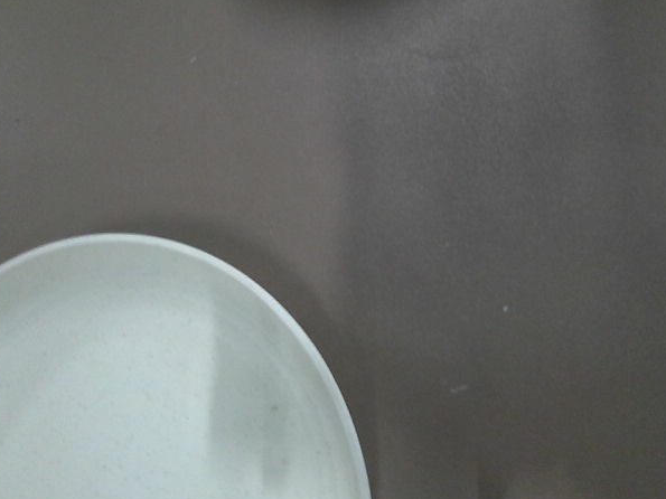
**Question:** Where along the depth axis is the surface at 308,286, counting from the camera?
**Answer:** I'd estimate 0.200 m.

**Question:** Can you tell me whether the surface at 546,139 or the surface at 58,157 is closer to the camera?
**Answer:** Should be the surface at 546,139.

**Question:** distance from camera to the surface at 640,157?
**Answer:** It's 0.182 m away.

